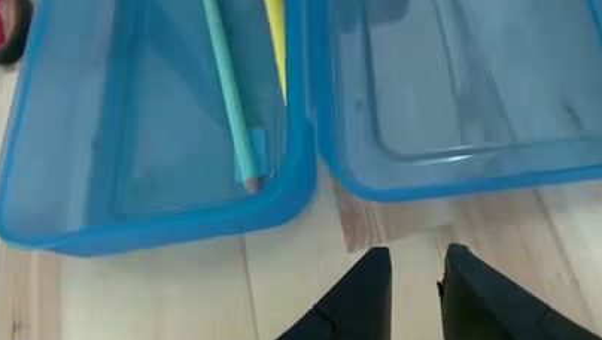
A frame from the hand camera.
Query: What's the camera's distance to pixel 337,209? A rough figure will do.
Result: about 20 centimeters
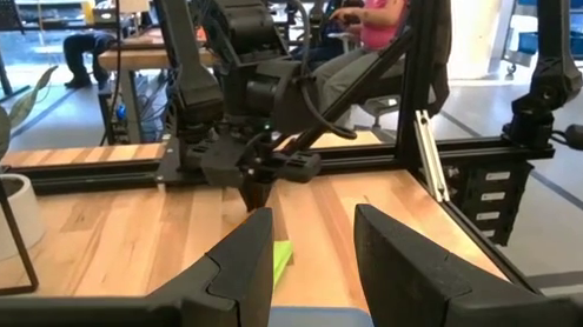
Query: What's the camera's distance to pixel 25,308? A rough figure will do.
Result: about 3 centimeters
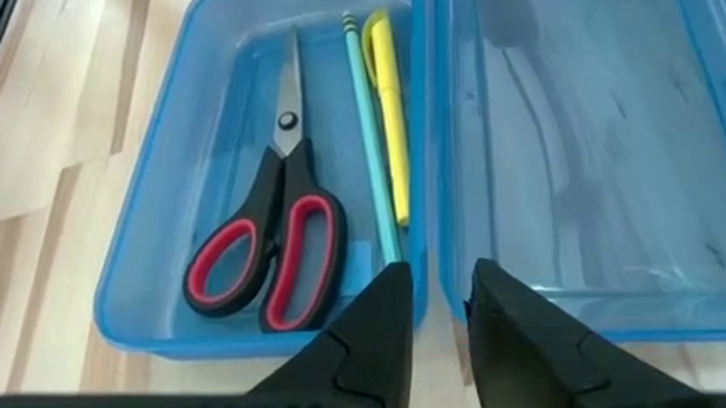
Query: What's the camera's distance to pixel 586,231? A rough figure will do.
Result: about 21 centimeters
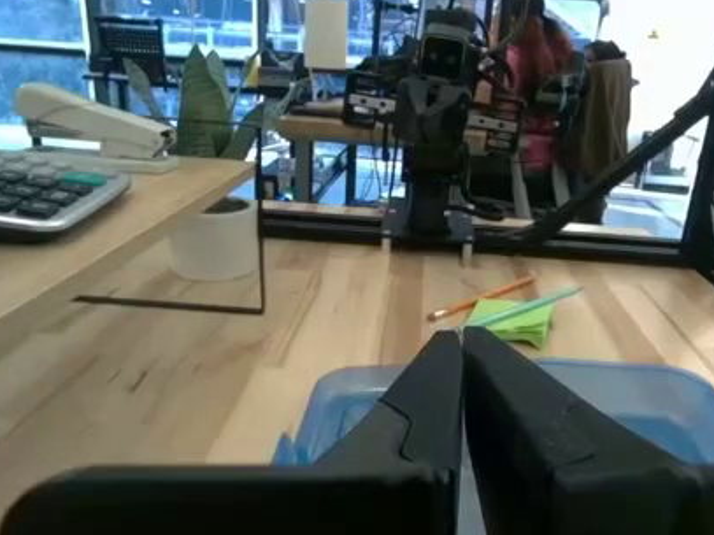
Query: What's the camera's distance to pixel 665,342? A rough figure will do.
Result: about 54 centimeters
